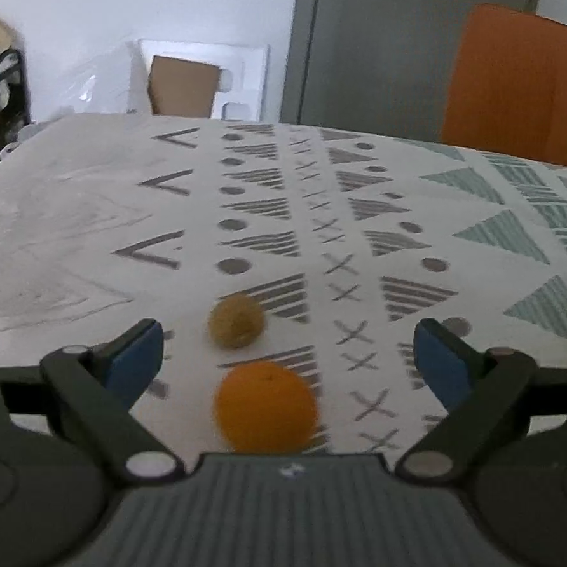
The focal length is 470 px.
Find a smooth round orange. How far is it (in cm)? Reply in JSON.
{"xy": [265, 407], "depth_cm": 17.0}
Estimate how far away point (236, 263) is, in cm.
27.7
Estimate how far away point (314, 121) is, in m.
1.736
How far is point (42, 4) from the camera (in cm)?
143.7
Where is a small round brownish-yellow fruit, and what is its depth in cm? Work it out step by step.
Location: (237, 318)
Edges: (216, 341), (256, 301)
Apparent span = sqrt((256 - 216)**2 + (341 - 301)**2) = 57 px
Real span ~ 2.8 cm
Depth = focal length * real span / apparent span = 470 * 2.8 / 57 = 23.1 cm
